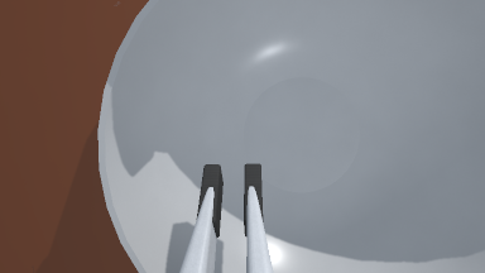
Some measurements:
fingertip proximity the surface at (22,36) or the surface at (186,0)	The surface at (186,0)
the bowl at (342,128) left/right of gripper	Right
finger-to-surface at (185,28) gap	7.7 cm
